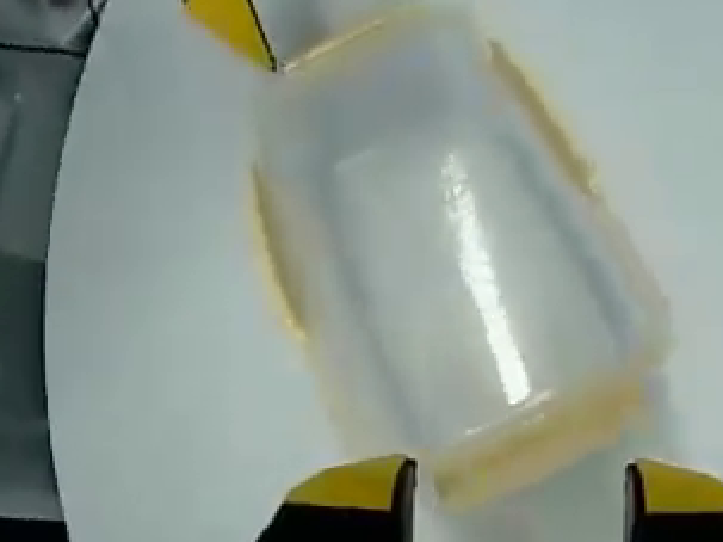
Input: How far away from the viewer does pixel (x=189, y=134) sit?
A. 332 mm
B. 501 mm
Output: A
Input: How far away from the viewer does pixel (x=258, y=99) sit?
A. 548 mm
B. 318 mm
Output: B
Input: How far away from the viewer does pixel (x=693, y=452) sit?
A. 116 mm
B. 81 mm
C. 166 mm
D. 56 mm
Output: C
